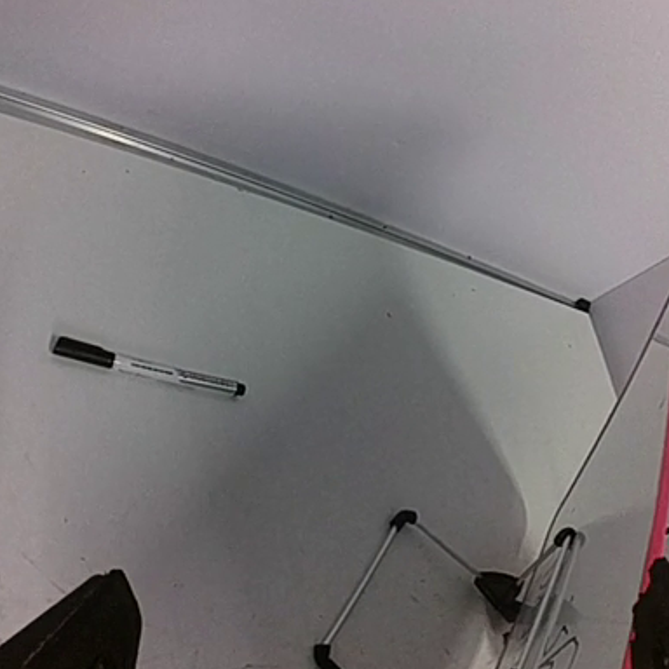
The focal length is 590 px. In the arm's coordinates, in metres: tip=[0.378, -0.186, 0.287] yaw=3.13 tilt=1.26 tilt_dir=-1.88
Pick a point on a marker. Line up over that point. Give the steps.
Marker: pixel (63, 347)
Going straight down, the gripper lands at: (48, 647)
Error right in the picture ≈ -0.040 m, ignoring height (the point only appears right of the landing spot because of the viewpoint)
Error up in the picture ≈ 0.182 m
Picture right, in the arm's axes = (cos(yaw), sin(yaw)) = (cos(3.13), sin(3.13)) = (-1.000, 0.012)
Picture up, in the arm's axes = (-sin(yaw), cos(yaw)) = (-0.012, -1.000)
Move = error right * picture right + error up * picture up = -0.040 * (-1.000, 0.012) + 0.182 * (-0.012, -1.000) = (0.038, -0.182) m
Target = tip + move = (0.378, -0.186) + (0.038, -0.182) = (0.416, -0.368) m
Length of the move = sqrt(0.038^2 + (-0.182)^2) = 0.186 m
Lined up already (within 0.02 m)? 0.186 >= 0.02, so no
